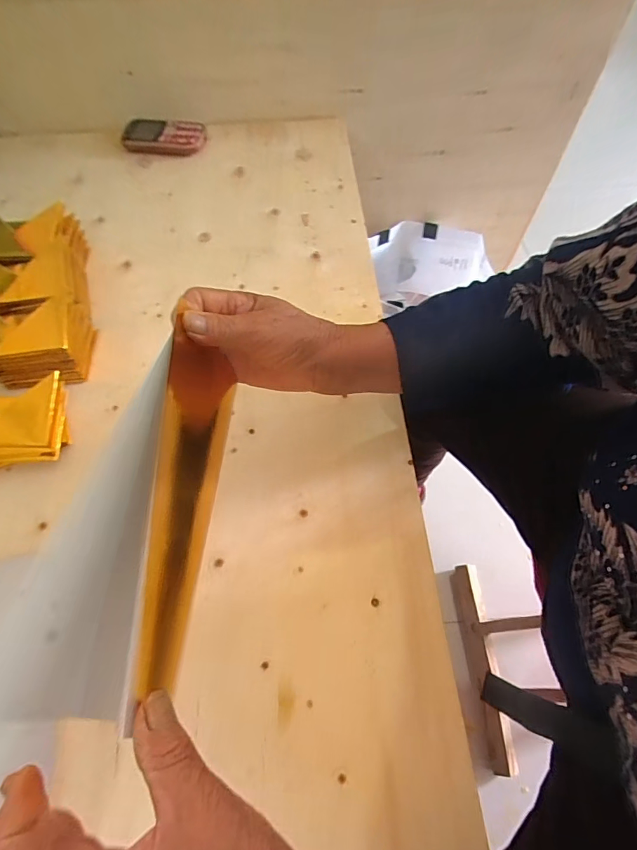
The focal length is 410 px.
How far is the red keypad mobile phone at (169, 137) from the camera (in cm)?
66.4
